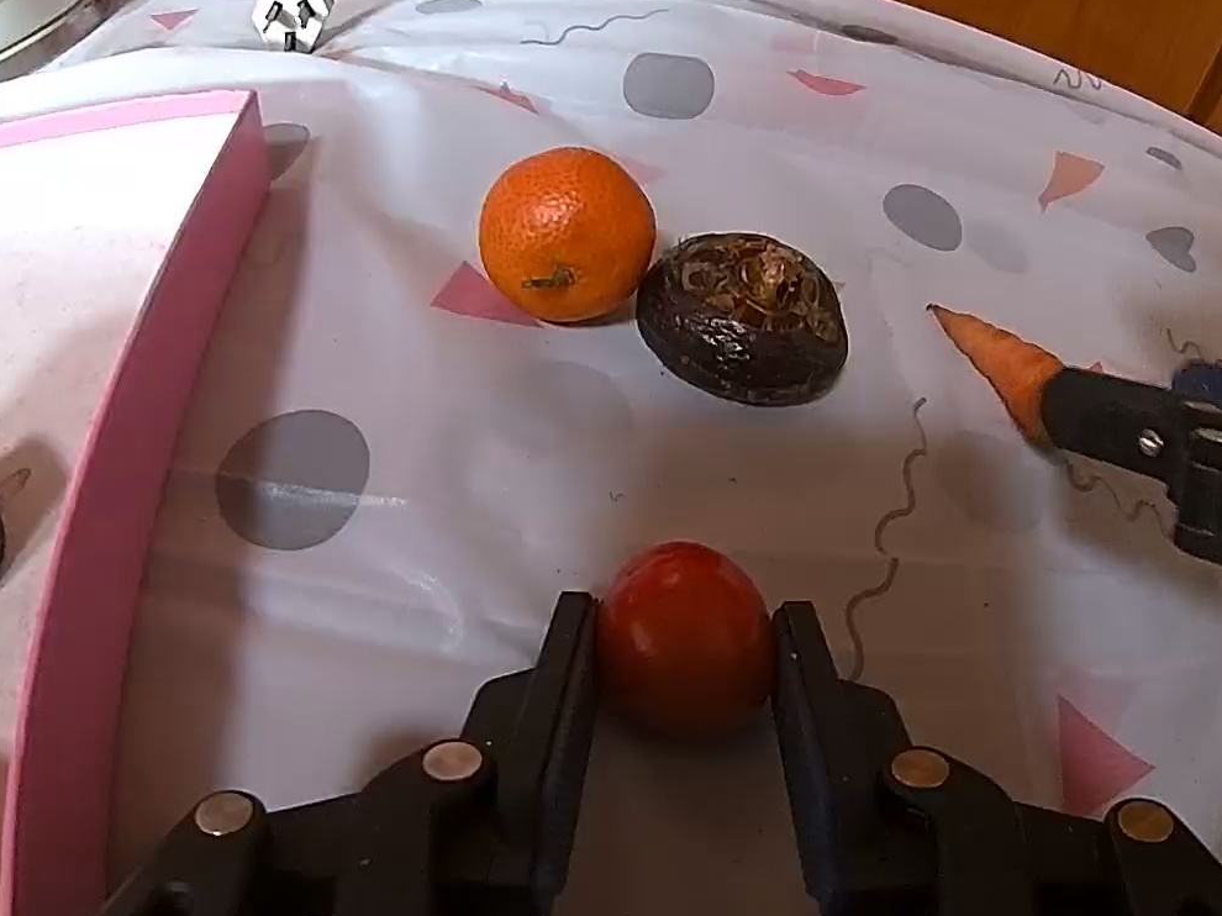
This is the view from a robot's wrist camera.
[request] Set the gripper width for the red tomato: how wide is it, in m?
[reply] approximately 0.025 m
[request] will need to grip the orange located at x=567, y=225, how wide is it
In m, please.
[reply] approximately 0.038 m
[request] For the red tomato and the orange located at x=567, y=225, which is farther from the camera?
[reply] the orange
